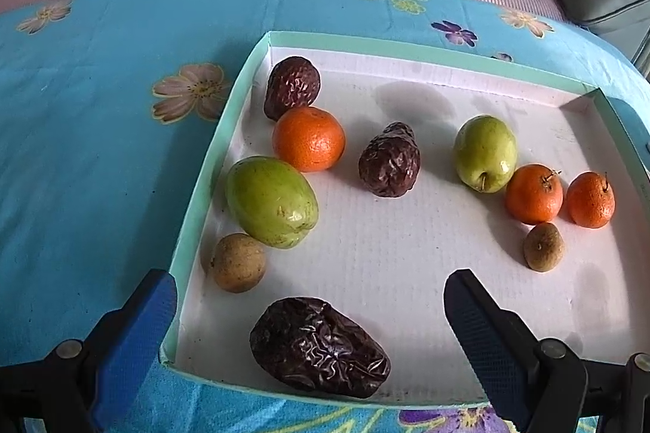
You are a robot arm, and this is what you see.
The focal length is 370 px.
**gripper aperture needed for the green fruit at (271, 200)? Roughly is fine. Answer in a sentence.**
I'd estimate 0.05 m.

**please estimate depth for the tray at (380, 260)
Roughly is fine. Answer in a sentence.**
It's roughly 0.17 m from the lens.

**Compute the depth of the small brown fruit at (543, 246) in camera coordinates. Roughly is fine. Tell me briefly.**
0.16 m from the camera.

